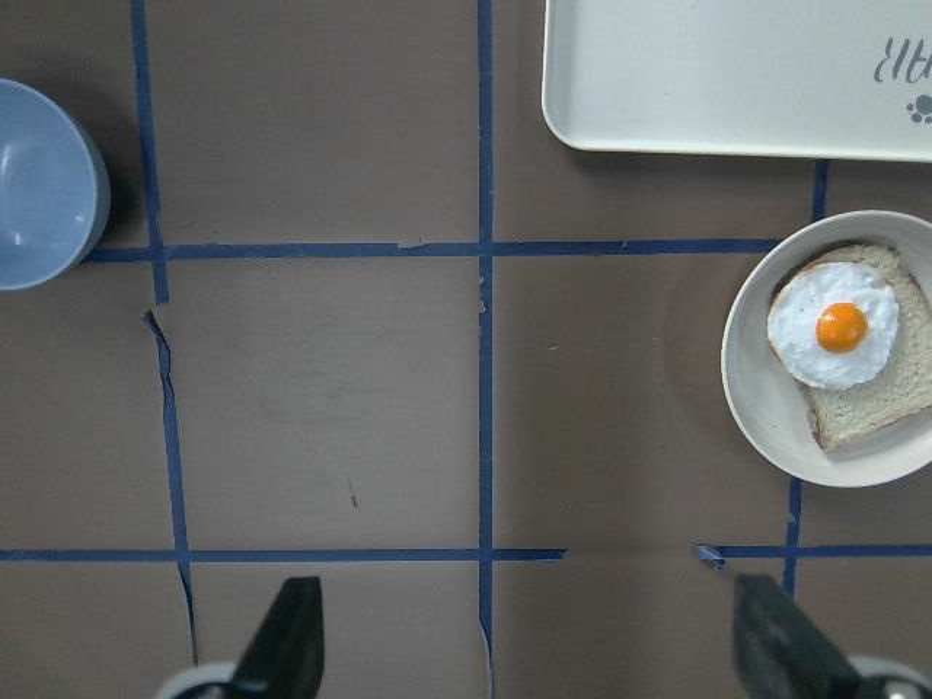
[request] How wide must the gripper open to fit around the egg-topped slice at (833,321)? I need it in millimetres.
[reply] approximately 91 millimetres
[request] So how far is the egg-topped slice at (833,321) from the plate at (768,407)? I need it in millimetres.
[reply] approximately 78 millimetres
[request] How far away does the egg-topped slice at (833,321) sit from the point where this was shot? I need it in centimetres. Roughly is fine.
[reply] approximately 47 centimetres
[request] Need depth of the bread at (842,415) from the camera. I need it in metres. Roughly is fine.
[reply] approximately 0.49 metres
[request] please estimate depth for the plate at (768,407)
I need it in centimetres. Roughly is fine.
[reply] approximately 50 centimetres
